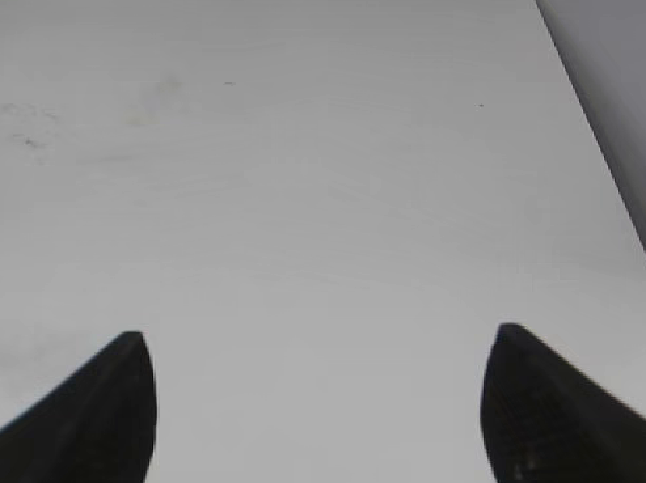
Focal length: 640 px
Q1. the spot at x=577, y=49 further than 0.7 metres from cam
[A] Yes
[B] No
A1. B

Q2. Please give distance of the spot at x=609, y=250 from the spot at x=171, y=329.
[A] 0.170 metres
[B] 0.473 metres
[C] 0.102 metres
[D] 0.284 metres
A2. D

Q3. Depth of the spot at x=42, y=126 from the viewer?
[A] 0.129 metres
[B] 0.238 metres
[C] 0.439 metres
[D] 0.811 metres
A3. C

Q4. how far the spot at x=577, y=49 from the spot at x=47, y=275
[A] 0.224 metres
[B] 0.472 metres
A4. B

